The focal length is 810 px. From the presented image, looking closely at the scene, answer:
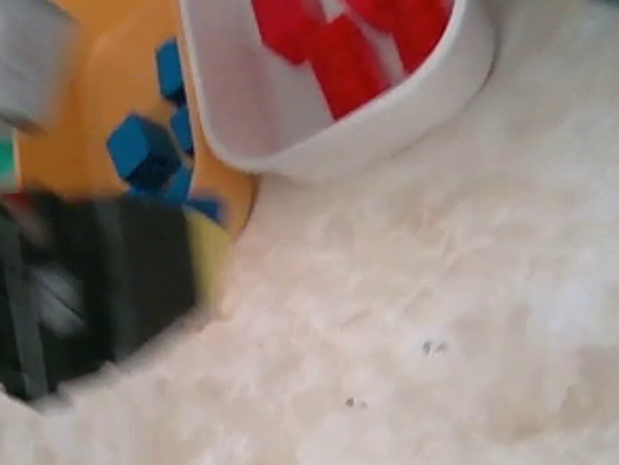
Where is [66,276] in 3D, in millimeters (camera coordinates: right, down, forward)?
(-75, 14, 246)

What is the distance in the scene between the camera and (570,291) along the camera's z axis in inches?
15.22

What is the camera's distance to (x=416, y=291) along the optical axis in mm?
432

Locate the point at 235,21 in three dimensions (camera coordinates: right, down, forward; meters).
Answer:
(-0.048, -0.132, 0.527)

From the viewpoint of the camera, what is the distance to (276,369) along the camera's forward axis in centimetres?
47.0

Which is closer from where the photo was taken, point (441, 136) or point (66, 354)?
point (66, 354)

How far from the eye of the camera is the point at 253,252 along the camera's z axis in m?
0.503

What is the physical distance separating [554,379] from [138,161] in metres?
0.296

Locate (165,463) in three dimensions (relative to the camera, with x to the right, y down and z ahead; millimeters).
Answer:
(-92, 147, 499)

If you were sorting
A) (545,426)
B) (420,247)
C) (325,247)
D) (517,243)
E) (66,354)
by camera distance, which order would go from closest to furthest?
(66,354), (545,426), (517,243), (420,247), (325,247)

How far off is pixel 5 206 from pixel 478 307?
0.247 m

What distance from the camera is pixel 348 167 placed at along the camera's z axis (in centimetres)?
46.5

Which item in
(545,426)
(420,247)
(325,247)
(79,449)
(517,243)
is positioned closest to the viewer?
(545,426)

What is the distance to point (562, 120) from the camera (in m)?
0.412

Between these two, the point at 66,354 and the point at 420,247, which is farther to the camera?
the point at 420,247

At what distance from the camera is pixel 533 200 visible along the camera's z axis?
41.0 centimetres

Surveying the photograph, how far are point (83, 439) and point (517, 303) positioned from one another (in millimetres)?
318

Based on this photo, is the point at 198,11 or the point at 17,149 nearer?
the point at 198,11

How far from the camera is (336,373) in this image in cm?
44.6

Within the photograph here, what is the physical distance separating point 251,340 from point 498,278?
6.13 inches

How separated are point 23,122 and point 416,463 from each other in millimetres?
257

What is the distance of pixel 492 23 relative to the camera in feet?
1.429

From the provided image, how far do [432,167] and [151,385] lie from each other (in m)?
0.231
